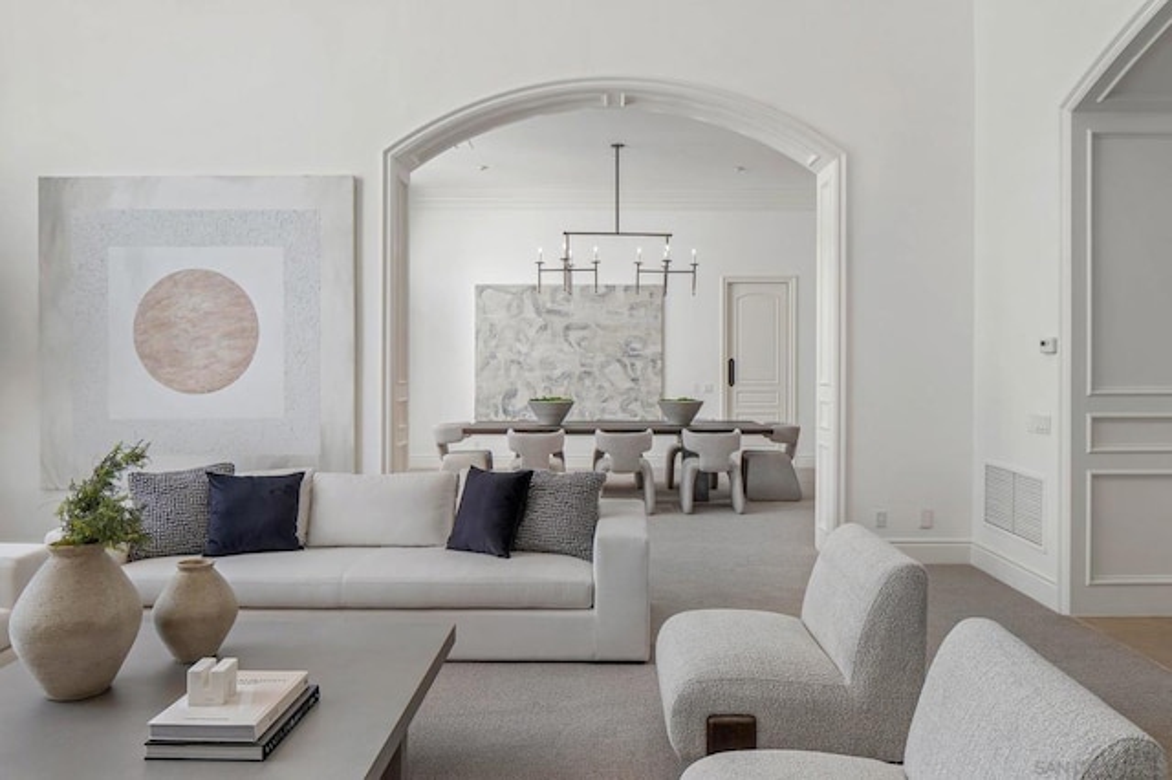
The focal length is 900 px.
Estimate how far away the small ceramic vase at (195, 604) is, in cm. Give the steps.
Edges: (191, 556), (191, 664)
Physical size ~ 30.0 cm
Apparent size = 664 - 556 = 108 px
Depth = focal length * physical size / apparent size = 900 * 30.0 / 108 = 250.0 cm
